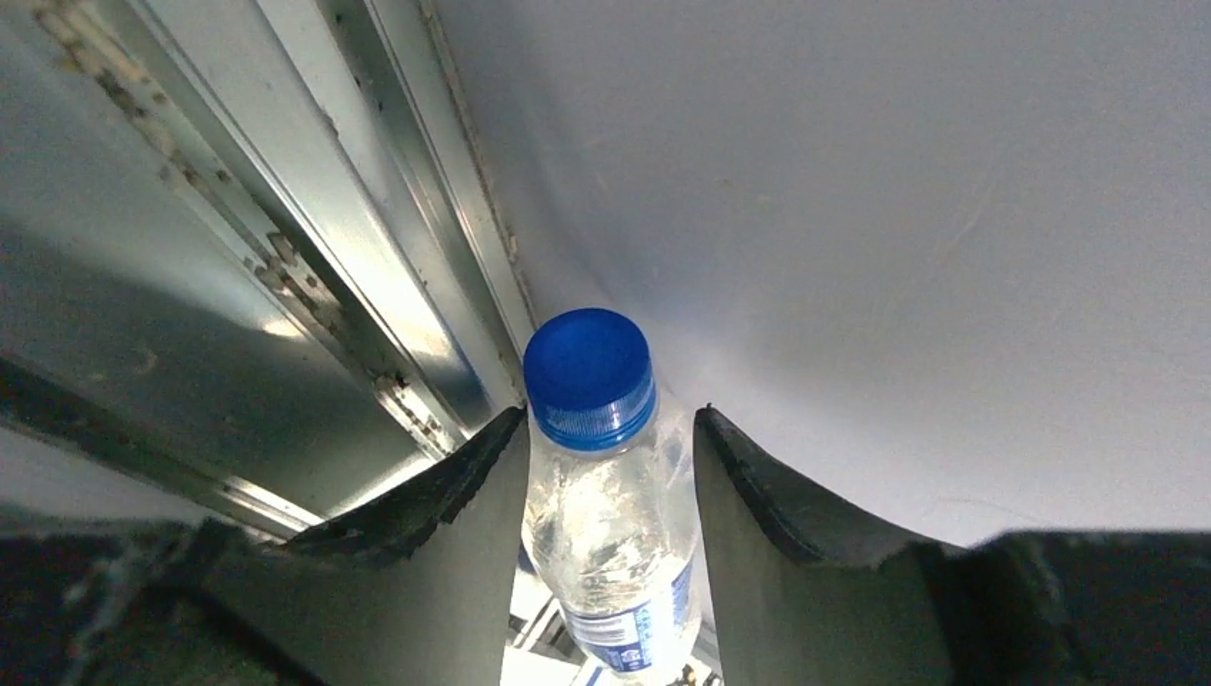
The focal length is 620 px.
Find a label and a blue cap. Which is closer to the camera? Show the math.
Label: at (624, 636), depth ≈ 18.1 cm
Blue cap: at (590, 385), depth ≈ 12.7 cm
Compare the depths: 12.7 < 18.1
Closer: blue cap
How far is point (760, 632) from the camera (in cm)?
7.7
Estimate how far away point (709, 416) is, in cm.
13.0
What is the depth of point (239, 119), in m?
0.066
